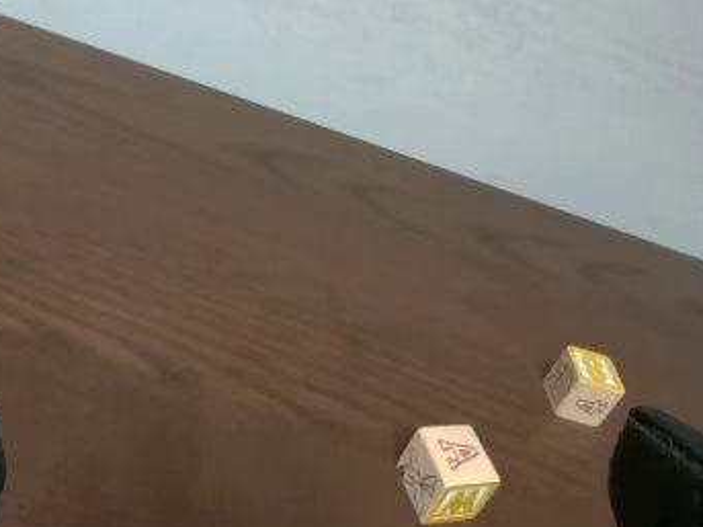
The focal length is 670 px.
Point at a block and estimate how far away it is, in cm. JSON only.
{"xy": [445, 466], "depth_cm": 28.8}
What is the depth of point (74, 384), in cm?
29.9
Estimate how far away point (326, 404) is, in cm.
33.7
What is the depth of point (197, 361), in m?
0.334
